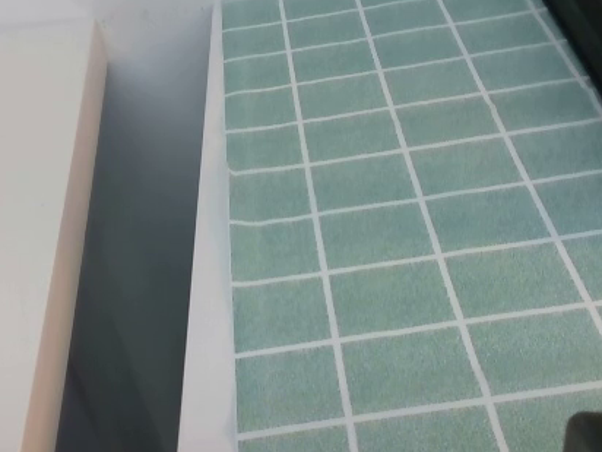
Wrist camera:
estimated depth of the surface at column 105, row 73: 642mm
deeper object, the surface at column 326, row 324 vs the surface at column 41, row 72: the surface at column 41, row 72
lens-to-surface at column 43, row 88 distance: 574mm
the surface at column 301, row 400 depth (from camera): 368mm
